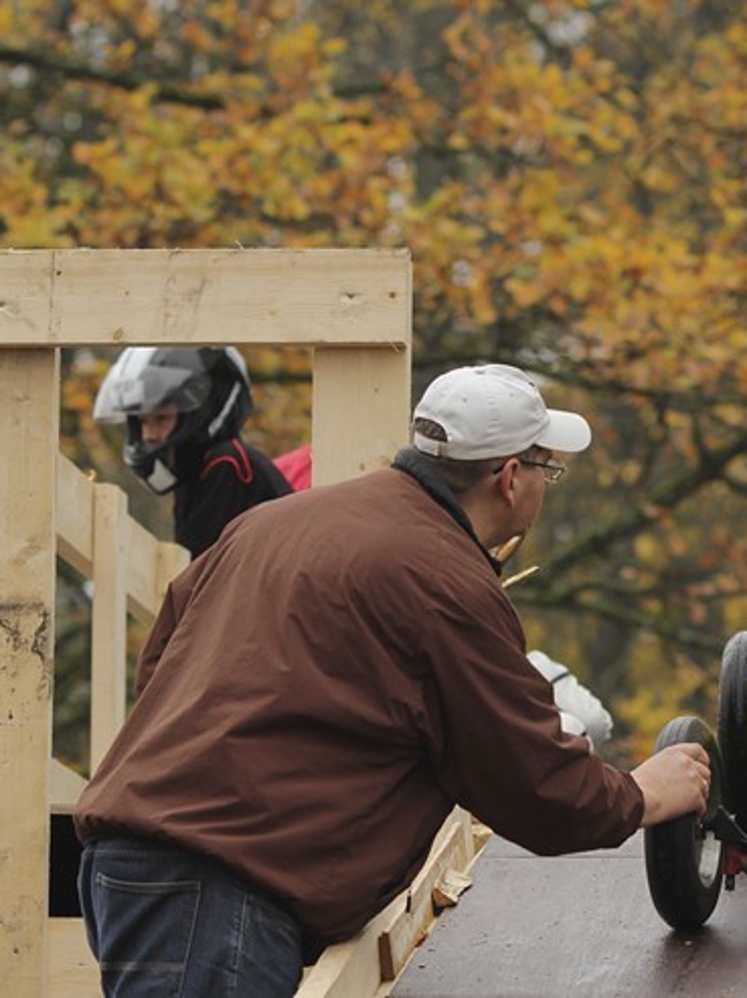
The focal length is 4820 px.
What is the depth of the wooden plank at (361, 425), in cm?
1106.2
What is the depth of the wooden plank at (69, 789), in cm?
1416.4
